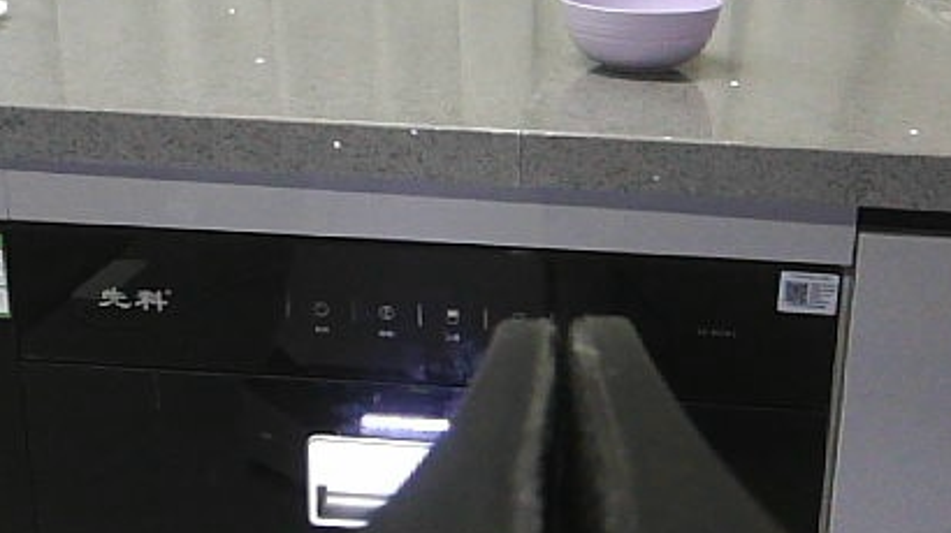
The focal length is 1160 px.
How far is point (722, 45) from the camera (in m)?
1.060
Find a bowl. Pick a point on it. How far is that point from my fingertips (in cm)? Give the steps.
Where the fingertips would meet: pixel (569, 406), depth: about 12.0 cm
Bowl: pixel (632, 26), depth: about 88.3 cm
Ahead = object depth - fingertip depth = 88.3 - 12.0 = 76.3 cm
Right of the fingertips: about 4.8 cm
Down from the fingertips: about -9.9 cm
Distance = sqrt(ahead^2 + right^2 + down^2) = sqrt(76.3^2 + 4.8^2 + (-9.9)^2) = 77.1 cm
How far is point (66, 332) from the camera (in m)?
0.845
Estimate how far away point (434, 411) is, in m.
0.841
